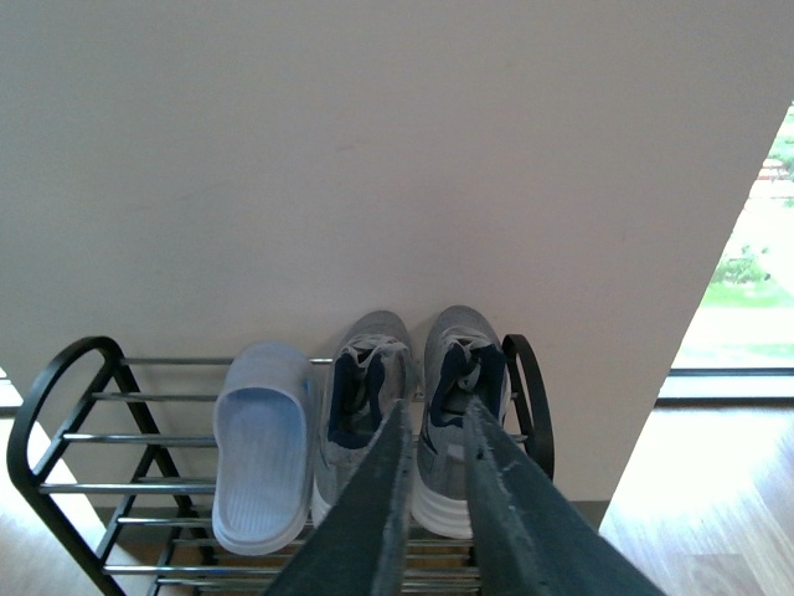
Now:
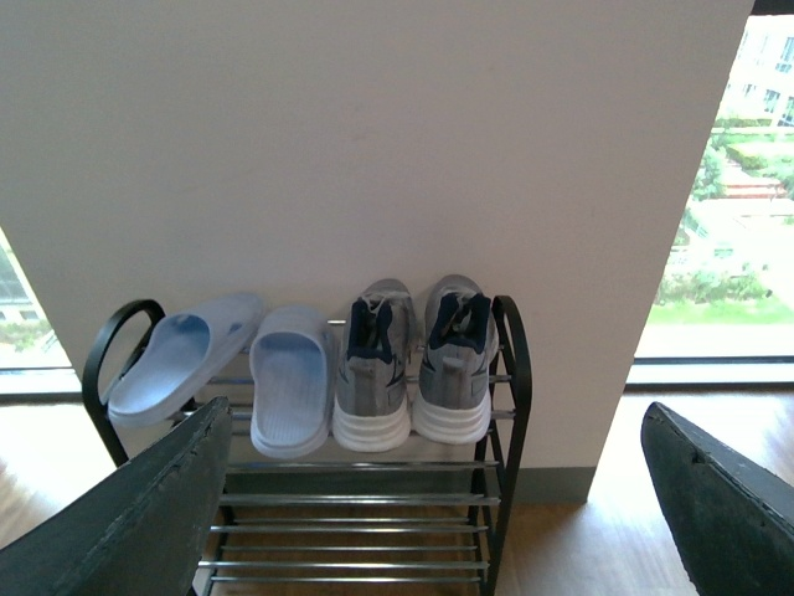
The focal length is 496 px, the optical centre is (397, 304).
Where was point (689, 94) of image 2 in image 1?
[722, 87]
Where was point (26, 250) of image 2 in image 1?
out of view
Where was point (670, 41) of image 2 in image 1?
[704, 26]
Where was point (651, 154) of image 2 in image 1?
[676, 153]
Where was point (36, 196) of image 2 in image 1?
out of view
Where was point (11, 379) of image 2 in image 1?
out of view
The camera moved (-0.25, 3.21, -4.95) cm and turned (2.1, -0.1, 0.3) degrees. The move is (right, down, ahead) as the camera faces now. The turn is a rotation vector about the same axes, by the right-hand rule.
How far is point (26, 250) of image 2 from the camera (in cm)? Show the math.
Same point in image 1: out of view, so can't triangulate
Depth by eye ≈ 60.8 cm
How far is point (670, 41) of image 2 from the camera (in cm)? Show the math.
Same point in image 1: (704, 26)
Lens distortion: small
Without the rotation = (704, 26) rotated by (-2.1, 0.1, -0.3) degrees = (698, 48)
Shift in x = 698 - 670 = 28 px
Pixels from centre = 698 - 397 = 301 px
Depth = (focal length * move right - pixels from centre * move ahead) / shift = (496 * (-0.25) - 301 * (-4.95)) / 28 = (-124 - (-1489.95)) / 28 = 1365.95 / 28 = 48.8 cm
